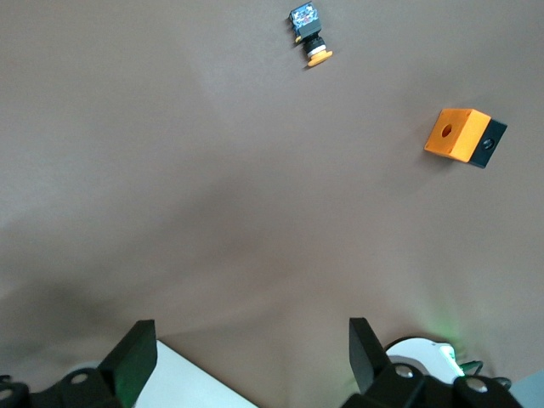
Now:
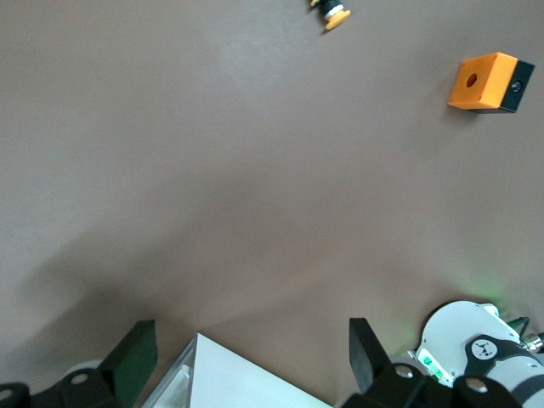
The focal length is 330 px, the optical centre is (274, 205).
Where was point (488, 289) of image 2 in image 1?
[447, 329]
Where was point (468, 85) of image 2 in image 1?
[443, 135]
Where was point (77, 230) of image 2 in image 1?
[49, 231]
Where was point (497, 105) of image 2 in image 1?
[467, 160]
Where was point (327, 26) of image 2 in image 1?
[309, 63]
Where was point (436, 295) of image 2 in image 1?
[395, 329]
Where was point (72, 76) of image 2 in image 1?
[56, 85]
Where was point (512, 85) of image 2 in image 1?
[483, 142]
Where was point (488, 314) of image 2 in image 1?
[442, 354]
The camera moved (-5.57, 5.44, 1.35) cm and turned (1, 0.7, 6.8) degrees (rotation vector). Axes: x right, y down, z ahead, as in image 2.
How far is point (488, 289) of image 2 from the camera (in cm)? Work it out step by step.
Same point in image 1: (447, 329)
Lens distortion: small
Corrected for the turn = (447, 329) rotated by (-1, -0.7, -6.8) degrees = (457, 314)
Shift in x = 457 − 488 = -31 px
Pixels from centre = 457 − 274 = 183 px
Depth = (focal length × move right − pixels from centre × move ahead) ÷ shift = (330 × (-5.57) − 183 × 1.35) ÷ (-31) = (-1838.1 − 247.05) ÷ (-31) = -2085.15 ÷ (-31) = 67.3 cm
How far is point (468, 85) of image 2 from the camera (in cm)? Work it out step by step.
Same point in image 1: (443, 135)
Lens distortion: small
Corrected for the turn = (443, 135) rotated by (-1, -0.7, -6.8) degrees = (428, 122)
Shift in x = 428 − 468 = -40 px
Pixels from centre = 428 − 274 = 154 px
Depth = (focal length × move right − pixels from centre × move ahead) ÷ shift = (330 × (-5.57) − 154 × 1.35) ÷ (-40) = (-1838.1 − 207.9) ÷ (-40) = -2046 ÷ (-40) = 51.1 cm
